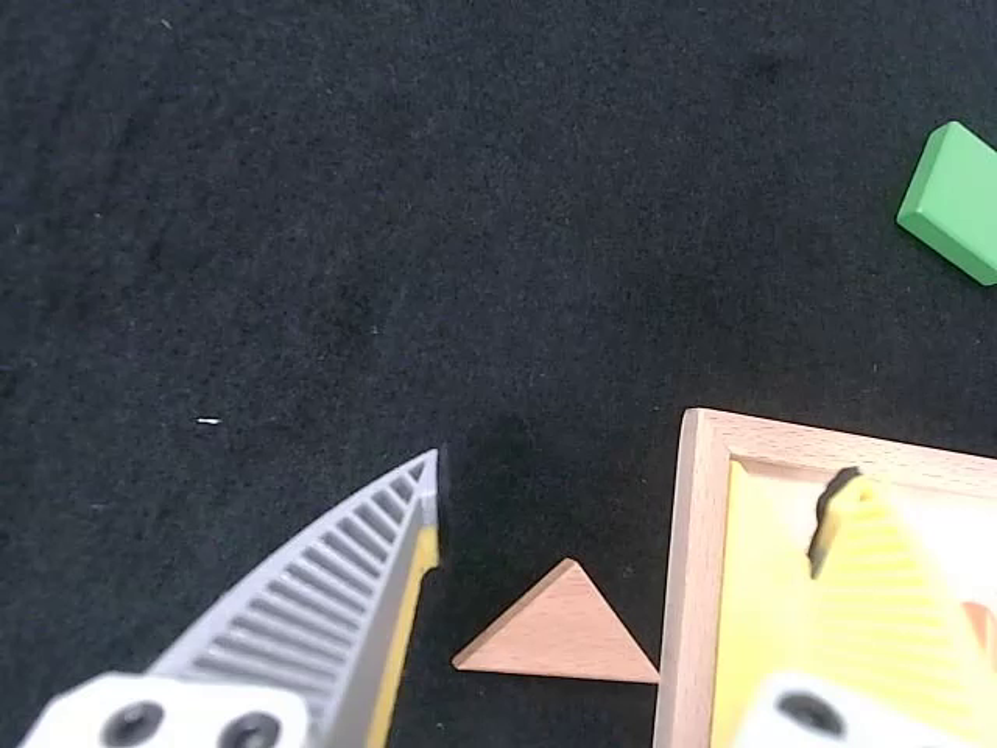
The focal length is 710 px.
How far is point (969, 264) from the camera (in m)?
0.202
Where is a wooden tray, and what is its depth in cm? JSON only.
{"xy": [695, 591], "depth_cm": 15.2}
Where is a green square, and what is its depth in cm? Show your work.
Location: (954, 200)
Opposite edges: (946, 123), (946, 259)
Apparent size = 259 − 123 = 136 px
Actual size ≈ 3.9 cm
Distance = focal length × actual size ÷ apparent size = 710 × 3.9 ÷ 136 = 20.4 cm
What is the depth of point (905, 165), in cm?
20.6
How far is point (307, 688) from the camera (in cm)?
8.0
